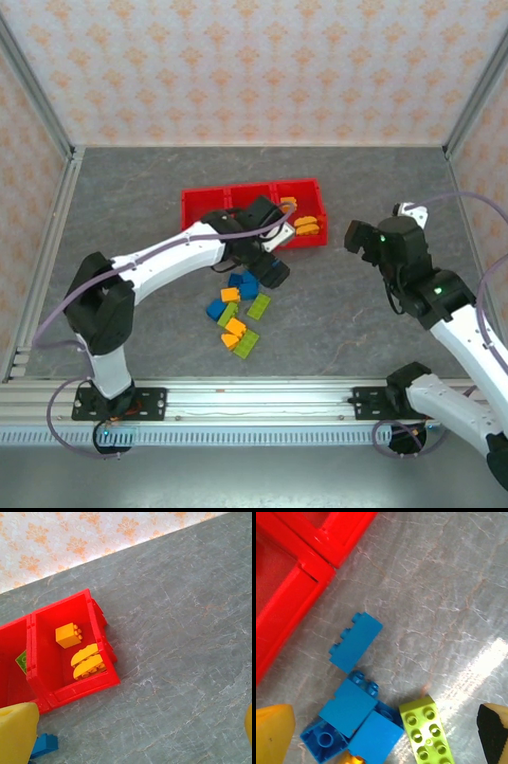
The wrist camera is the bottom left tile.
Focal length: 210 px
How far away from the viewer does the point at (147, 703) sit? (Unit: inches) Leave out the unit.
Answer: 13.0
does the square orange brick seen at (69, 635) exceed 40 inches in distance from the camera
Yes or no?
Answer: no
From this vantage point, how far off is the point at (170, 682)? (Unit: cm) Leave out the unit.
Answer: 33.5
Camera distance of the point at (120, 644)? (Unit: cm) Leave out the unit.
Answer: 40.2
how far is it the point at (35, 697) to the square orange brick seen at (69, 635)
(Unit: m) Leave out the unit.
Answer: 0.131
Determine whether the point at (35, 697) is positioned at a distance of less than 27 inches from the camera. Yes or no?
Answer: yes
